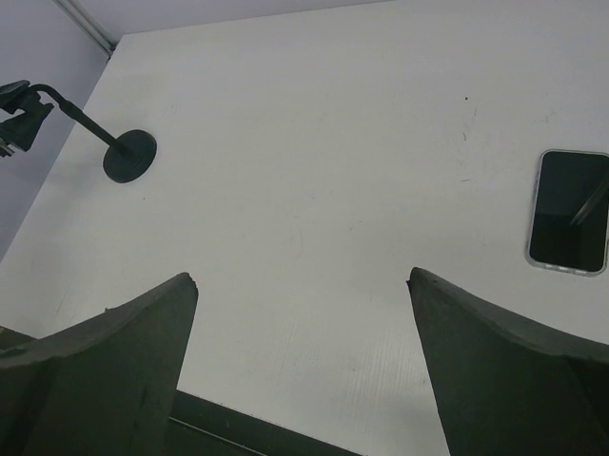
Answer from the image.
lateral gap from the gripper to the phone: 290 millimetres right.
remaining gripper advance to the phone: 173 millimetres.
